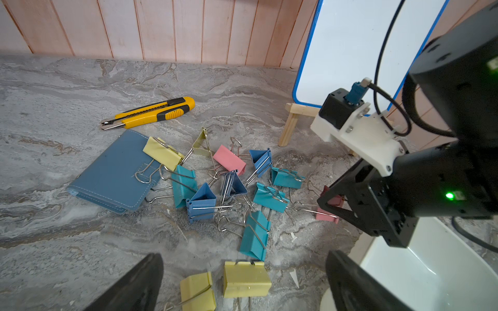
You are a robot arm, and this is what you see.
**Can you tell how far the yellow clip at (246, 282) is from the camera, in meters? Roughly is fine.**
Roughly 0.19 meters.

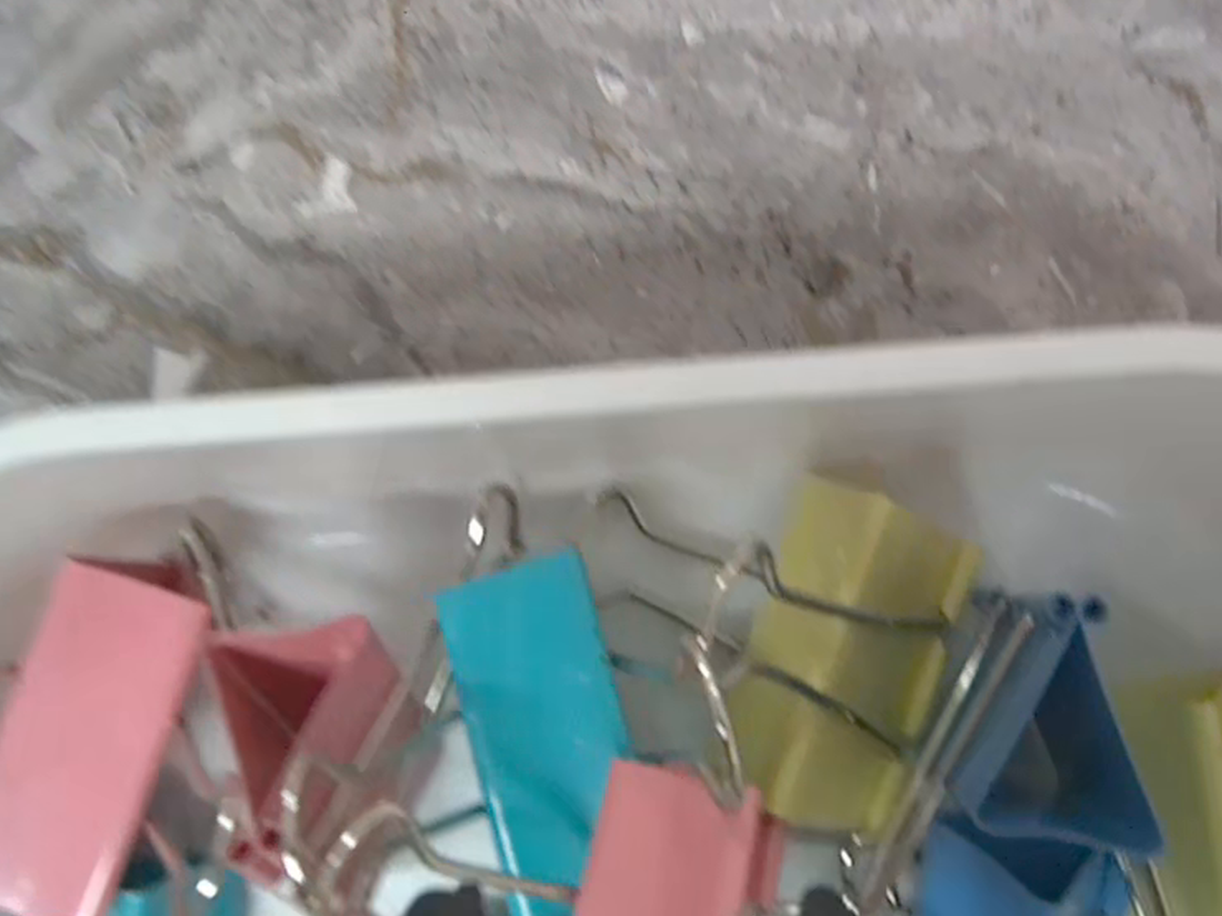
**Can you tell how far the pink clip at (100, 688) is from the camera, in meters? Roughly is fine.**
Roughly 0.18 meters.

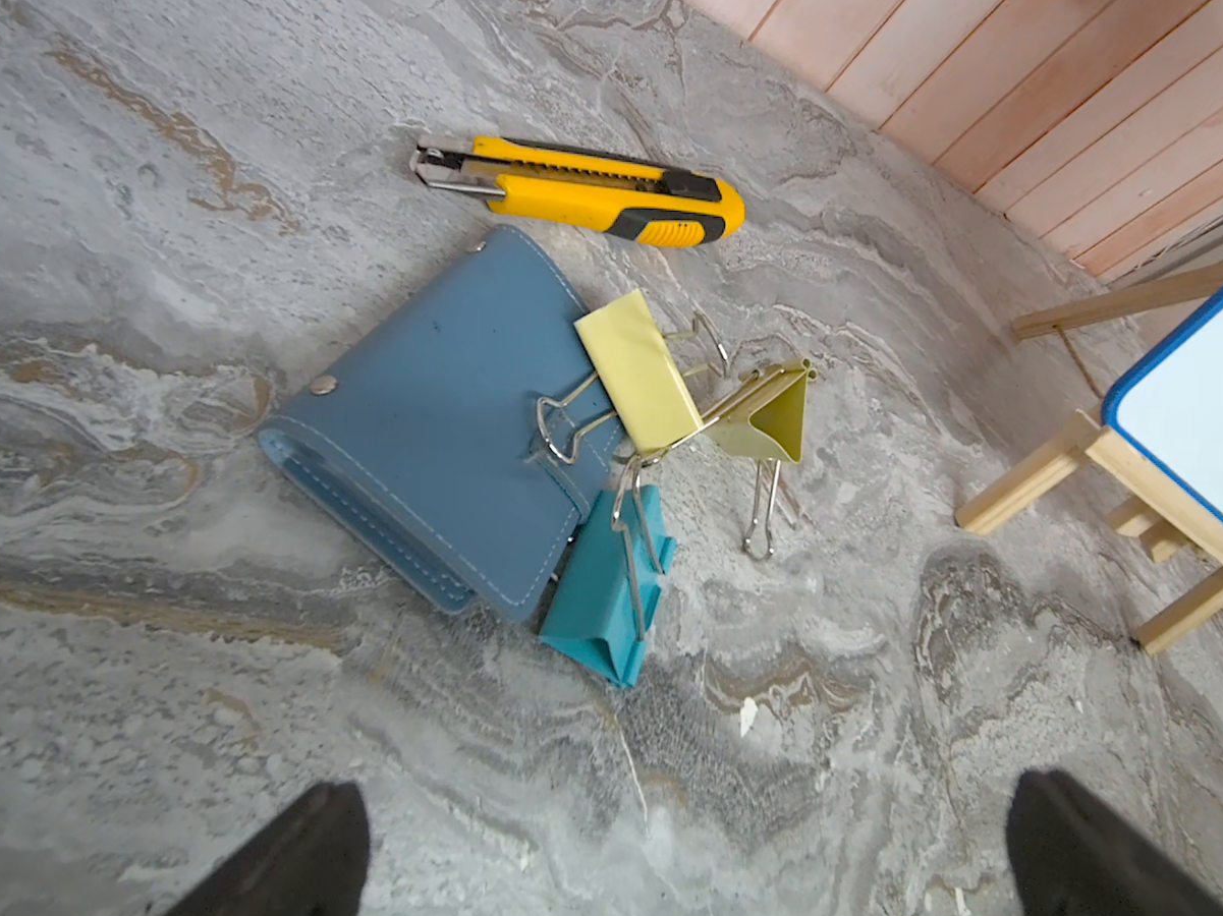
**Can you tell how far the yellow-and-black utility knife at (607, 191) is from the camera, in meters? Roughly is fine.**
Roughly 0.27 meters.

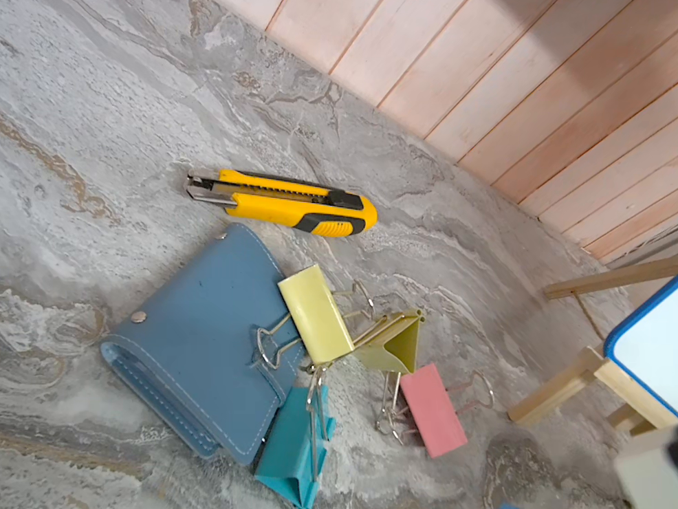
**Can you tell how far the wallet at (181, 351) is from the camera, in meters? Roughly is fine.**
Roughly 0.20 meters.

